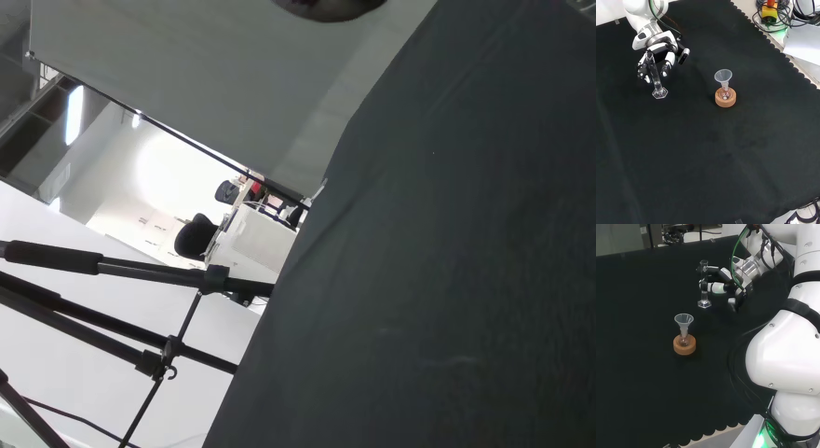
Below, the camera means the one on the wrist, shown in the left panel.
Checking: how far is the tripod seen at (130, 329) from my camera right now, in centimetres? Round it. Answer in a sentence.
Looking through the camera, the tripod seen at (130, 329) is about 99 centimetres away.

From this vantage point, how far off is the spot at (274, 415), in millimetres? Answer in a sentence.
The depth of the spot at (274, 415) is 425 millimetres.

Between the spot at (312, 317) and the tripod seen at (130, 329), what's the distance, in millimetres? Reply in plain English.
Straight-line distance, the spot at (312, 317) to the tripod seen at (130, 329): 612 millimetres.

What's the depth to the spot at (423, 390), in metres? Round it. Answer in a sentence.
The spot at (423, 390) appears at a camera distance of 0.24 metres.

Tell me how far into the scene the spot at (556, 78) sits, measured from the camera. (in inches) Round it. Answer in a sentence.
The distance between the lens and the spot at (556, 78) is 11 inches.

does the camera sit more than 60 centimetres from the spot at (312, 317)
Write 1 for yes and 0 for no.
0

